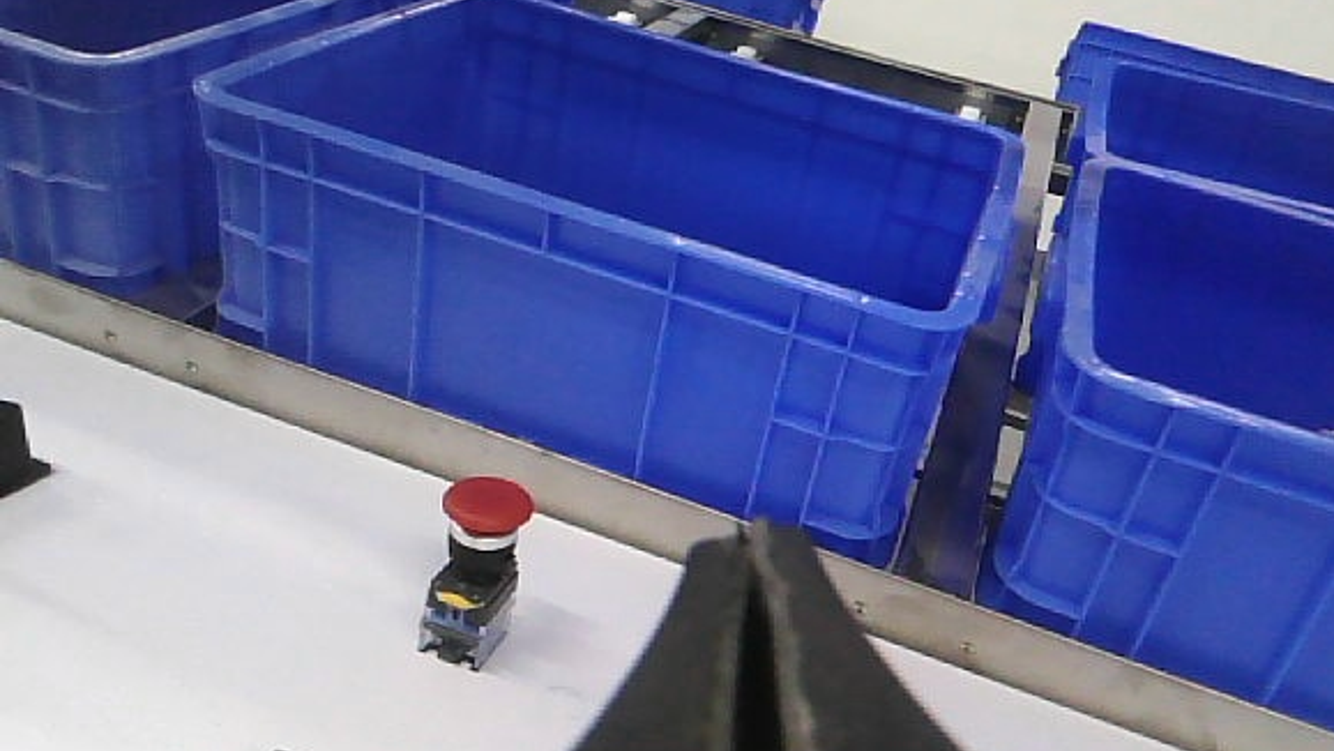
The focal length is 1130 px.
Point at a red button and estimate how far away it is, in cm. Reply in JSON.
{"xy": [489, 507], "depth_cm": 48.5}
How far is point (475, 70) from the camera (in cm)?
86.5
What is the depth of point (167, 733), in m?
0.433
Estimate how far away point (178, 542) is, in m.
0.537
